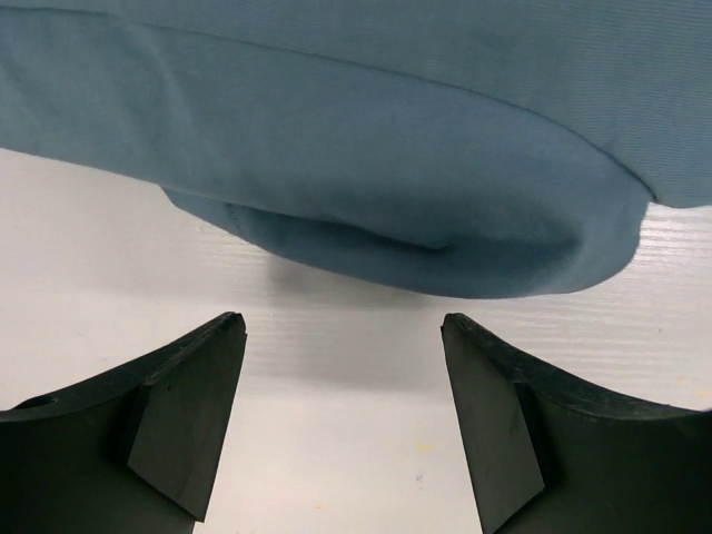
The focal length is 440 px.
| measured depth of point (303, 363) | 18.6 cm |
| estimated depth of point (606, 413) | 6.1 cm |
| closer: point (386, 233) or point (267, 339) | point (386, 233) |
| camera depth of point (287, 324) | 17.8 cm |
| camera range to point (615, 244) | 12.3 cm |
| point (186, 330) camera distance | 18.4 cm |
